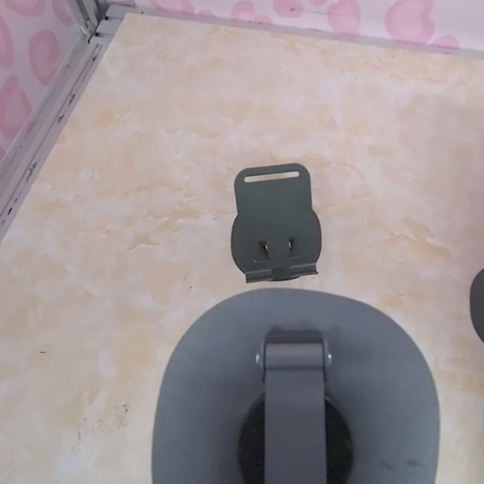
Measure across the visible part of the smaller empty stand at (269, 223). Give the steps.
Actual size ≈ 6.7 cm
Opposite edges: (232, 227), (318, 219)
Size in pixels = √((318 − 232)² + (227 − 219)²) = 86 px
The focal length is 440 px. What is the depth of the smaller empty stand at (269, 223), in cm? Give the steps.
Distance = focal length × actual size / size in pixels = 440 × 6.7 / 86 = 34.3 cm
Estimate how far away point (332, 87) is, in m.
0.483
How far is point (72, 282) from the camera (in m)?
0.391
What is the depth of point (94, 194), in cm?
43.1
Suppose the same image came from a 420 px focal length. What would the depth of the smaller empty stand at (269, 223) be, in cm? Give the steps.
Distance = focal length × actual size / size in pixels = 420 × 6.7 / 86 = 32.7 cm
